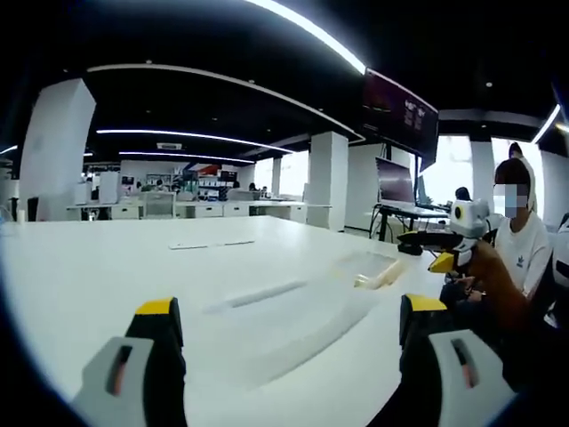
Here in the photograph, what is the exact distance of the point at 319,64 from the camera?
199.4 cm

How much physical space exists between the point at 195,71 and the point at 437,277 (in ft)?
10.206

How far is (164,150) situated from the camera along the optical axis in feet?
16.097

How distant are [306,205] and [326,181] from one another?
133.2cm

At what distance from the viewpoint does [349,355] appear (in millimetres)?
156

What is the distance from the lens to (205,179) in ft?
18.014

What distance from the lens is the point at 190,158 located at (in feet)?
18.403

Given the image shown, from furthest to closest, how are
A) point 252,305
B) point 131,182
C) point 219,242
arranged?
1. point 131,182
2. point 219,242
3. point 252,305

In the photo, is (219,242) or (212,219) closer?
(219,242)

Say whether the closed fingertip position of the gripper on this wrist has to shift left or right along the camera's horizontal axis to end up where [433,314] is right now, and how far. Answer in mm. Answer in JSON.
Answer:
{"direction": "right", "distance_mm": 66}

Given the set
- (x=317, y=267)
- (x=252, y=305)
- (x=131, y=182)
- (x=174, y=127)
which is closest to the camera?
(x=252, y=305)

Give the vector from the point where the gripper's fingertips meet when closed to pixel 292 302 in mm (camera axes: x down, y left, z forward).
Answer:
(94, -9, 151)

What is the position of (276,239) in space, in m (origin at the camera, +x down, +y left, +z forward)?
(0.099, 0.044, 0.683)

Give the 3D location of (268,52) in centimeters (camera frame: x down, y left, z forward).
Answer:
(-208.5, 27.3, 176.2)

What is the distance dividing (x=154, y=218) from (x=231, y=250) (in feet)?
6.633

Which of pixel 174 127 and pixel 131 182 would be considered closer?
pixel 174 127

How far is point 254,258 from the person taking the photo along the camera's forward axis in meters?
0.470

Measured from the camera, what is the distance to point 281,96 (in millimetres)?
2771

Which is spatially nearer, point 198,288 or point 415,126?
point 198,288

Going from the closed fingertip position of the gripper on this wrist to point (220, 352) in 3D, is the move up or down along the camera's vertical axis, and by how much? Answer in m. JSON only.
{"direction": "down", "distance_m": 0.101}

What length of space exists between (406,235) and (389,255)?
0.220 meters

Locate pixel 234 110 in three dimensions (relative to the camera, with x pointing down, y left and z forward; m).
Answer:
(-2.169, 1.167, 3.462)

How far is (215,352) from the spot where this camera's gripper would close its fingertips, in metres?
0.129

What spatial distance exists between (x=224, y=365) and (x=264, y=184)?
567.7 centimetres

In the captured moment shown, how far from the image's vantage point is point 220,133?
4685mm

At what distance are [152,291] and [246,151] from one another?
6.015 metres

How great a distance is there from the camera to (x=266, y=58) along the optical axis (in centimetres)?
189.6
